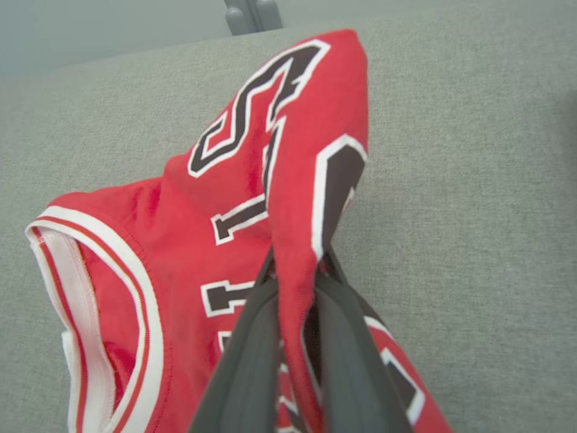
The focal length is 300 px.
Q: How far are point 299,32 and point 283,36 from each other, in cm?
A: 1.6
Q: What's the depth to point 283,36, in cm?
A: 29.6
Q: Estimate how far from the lens point 121,198 is. Measure in cm.
A: 17.8
Q: dist point 150,127 to point 121,198, in cm?
A: 11.1
